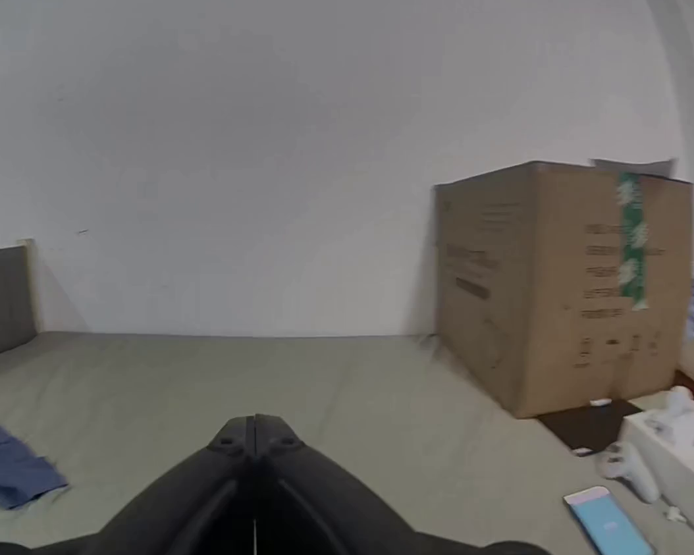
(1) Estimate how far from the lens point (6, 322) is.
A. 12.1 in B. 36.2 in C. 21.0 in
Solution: B. 36.2 in
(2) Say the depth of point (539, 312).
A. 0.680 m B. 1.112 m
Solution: A. 0.680 m
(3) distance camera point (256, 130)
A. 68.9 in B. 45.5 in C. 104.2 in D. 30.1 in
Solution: B. 45.5 in
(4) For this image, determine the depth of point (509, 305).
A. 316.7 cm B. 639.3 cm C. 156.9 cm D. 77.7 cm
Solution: D. 77.7 cm
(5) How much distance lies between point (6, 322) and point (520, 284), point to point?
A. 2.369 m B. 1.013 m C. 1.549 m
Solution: C. 1.549 m
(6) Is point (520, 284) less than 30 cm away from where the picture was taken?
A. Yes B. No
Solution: B. No
